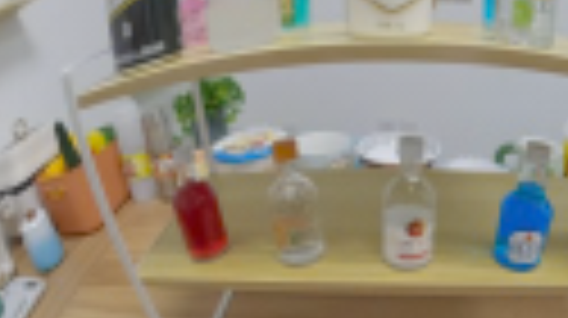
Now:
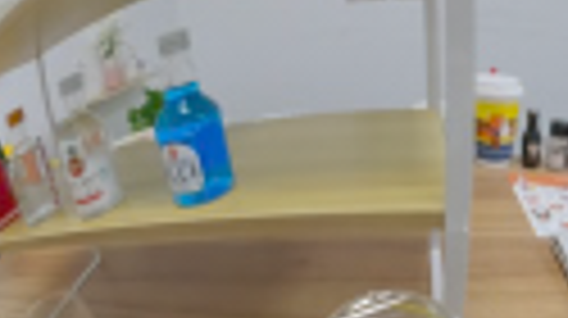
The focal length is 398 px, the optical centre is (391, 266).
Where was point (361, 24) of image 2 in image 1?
hidden
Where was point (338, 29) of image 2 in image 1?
hidden
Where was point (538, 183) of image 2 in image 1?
out of view
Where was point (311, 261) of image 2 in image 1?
hidden
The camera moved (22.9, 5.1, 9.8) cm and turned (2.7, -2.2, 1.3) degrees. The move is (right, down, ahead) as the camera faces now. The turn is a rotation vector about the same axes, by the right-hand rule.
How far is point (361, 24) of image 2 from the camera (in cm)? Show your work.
In image 1: hidden, so can't triangulate
Estimated depth ≈ 164.4 cm
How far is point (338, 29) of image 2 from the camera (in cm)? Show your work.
In image 1: hidden, so can't triangulate
Estimated depth ≈ 166.3 cm
